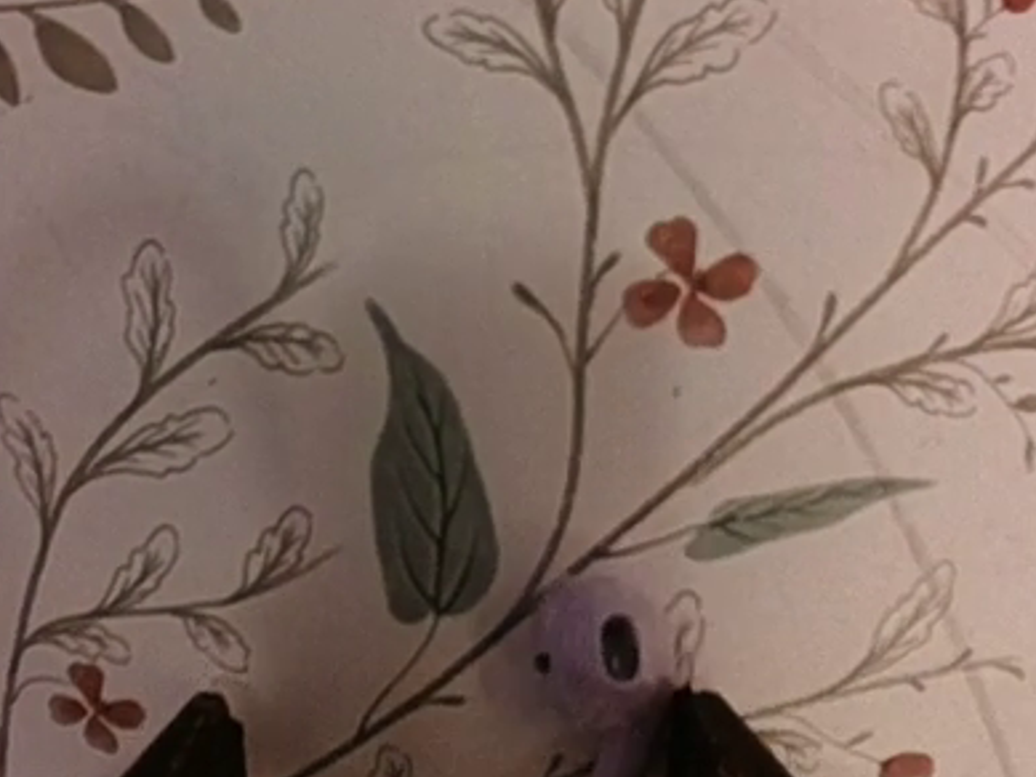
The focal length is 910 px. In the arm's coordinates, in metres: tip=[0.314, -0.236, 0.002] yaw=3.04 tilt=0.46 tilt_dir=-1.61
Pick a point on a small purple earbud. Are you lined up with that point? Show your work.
Small purple earbud: at (605, 661)
Going straight down, the gripper lands at: (456, 729)
Gap right in the picture ~ 0.017 m
Gap up in the picture ~ 0.009 m
Picture right, in the arm's axes = (cos(yaw), sin(yaw)) = (cos(3.04), sin(3.04)) = (-0.995, 0.101)
Picture up, in the arm's axes = (-sin(yaw), cos(yaw)) = (-0.101, -0.995)
Move = gap right * picture right + gap up * picture up = 0.017 * (-0.995, 0.101) + 0.009 * (-0.101, -0.995) = (-0.018, -0.007) m
Target = tip + move = (0.314, -0.236) + (-0.018, -0.007) = (0.296, -0.243) m
Distance to move = sqrt((-0.018)**2 + (-0.007)**2) = 0.019 m
Lined up (within 0.02 m)? 0.019 < 0.02, so yes
